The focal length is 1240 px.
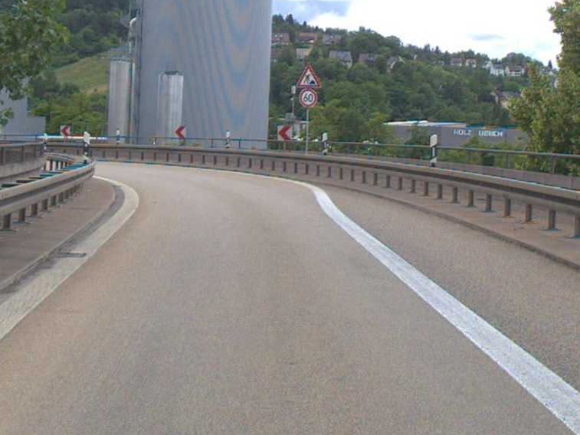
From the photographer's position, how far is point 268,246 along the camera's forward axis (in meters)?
16.5

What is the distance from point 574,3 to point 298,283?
20.6 metres

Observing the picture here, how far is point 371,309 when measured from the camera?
10828 mm

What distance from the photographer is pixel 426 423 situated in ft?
21.9

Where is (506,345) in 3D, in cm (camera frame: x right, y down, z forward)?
(158, 89, 916)

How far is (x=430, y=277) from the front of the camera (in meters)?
13.2

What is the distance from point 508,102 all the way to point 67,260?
20.9m

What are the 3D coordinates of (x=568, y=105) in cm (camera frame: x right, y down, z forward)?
(690, -265, 3062)

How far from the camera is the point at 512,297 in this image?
11699 mm

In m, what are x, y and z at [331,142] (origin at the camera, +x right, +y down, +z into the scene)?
(1.25, -2.14, 37.25)

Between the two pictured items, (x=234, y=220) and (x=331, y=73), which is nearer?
(x=234, y=220)

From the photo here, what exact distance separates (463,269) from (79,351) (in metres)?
6.44

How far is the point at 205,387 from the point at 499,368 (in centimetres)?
201

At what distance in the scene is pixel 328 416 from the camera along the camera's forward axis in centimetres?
678

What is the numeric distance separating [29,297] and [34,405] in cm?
437

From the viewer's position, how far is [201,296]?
11.4m

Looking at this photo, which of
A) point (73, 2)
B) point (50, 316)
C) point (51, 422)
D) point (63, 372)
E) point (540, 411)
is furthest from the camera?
point (73, 2)

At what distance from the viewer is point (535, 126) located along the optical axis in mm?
30047

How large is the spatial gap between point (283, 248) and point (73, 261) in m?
3.06

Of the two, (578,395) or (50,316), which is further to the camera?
(50,316)

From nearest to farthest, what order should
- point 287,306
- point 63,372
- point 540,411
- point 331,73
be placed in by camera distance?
1. point 540,411
2. point 63,372
3. point 287,306
4. point 331,73

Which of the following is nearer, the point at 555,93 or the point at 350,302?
the point at 350,302

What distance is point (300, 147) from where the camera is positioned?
40649 millimetres
